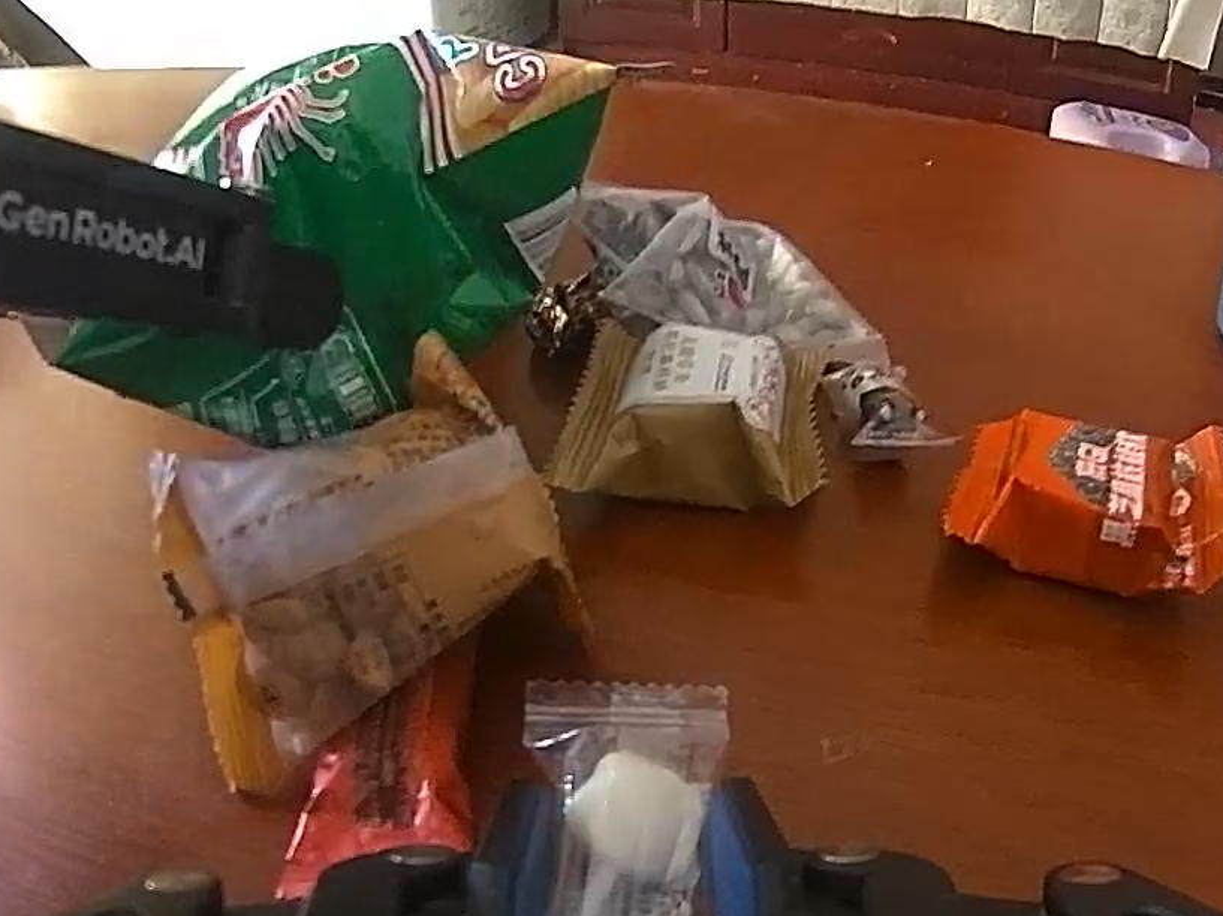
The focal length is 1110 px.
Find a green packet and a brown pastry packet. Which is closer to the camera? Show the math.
Green packet: at (425, 159), depth ≈ 19.5 cm
Brown pastry packet: at (692, 415), depth ≈ 23.8 cm
Compare the depths: 19.5 < 23.8
Closer to the camera: green packet
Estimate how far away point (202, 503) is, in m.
0.183
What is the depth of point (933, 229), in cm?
37.4
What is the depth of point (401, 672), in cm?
18.8
